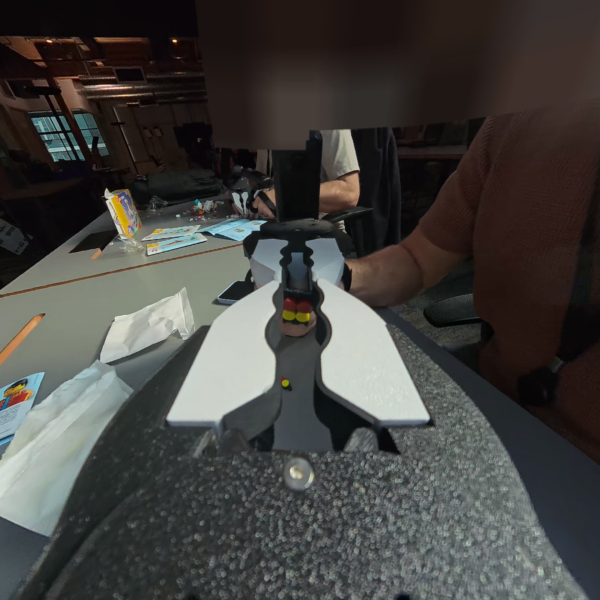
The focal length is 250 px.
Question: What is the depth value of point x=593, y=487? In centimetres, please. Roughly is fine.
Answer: 19 cm

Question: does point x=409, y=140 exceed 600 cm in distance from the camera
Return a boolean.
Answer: false

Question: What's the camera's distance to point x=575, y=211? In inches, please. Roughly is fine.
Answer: 8 in

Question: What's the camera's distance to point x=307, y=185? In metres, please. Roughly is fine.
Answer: 0.24 m

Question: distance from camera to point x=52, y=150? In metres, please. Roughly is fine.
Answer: 4.87 m

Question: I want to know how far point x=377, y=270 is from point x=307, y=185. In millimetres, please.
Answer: 202 mm

